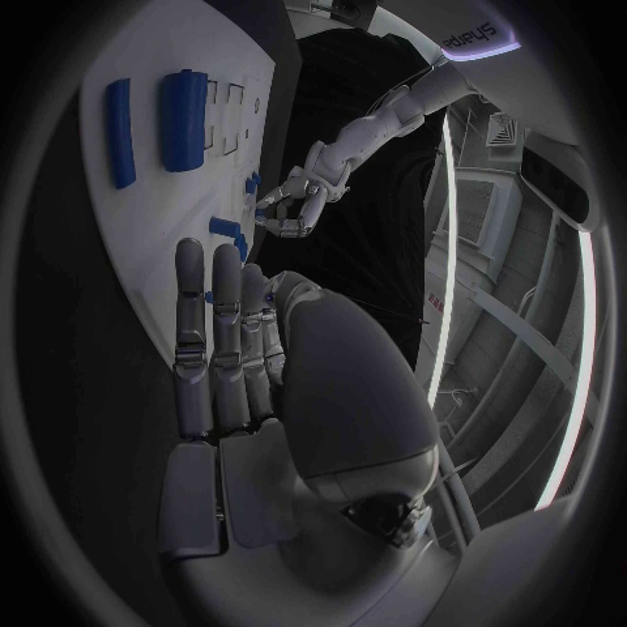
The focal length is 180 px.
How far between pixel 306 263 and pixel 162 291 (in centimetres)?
86.6

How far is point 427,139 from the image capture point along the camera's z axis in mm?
1007

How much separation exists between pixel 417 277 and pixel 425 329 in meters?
1.662

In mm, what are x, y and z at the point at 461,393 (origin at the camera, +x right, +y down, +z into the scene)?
(2100, 879, 1782)

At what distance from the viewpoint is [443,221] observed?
2.457 meters

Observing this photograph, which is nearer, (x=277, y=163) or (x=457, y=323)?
(x=277, y=163)

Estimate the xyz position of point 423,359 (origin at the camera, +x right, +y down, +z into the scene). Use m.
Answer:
(1.761, 0.563, 2.325)

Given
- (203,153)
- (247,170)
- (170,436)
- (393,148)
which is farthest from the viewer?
(393,148)

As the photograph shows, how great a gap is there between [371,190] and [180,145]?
3.895 feet

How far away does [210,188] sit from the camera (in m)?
0.175

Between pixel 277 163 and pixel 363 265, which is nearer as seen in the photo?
pixel 277 163

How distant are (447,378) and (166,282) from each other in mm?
3095

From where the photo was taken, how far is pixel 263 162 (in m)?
0.386

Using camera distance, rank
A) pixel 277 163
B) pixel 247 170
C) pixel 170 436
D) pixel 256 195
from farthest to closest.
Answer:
1. pixel 277 163
2. pixel 256 195
3. pixel 247 170
4. pixel 170 436

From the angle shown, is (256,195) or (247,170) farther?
(256,195)

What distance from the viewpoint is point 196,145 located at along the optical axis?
8.9cm

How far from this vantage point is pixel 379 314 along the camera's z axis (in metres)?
1.057

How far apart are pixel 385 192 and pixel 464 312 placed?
6.303ft

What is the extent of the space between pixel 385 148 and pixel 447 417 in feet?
8.391

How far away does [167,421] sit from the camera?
0.159 metres

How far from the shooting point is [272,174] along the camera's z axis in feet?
1.836

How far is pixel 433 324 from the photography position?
2.346 metres

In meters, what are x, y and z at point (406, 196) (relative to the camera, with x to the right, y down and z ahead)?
(0.764, -0.729, 1.132)
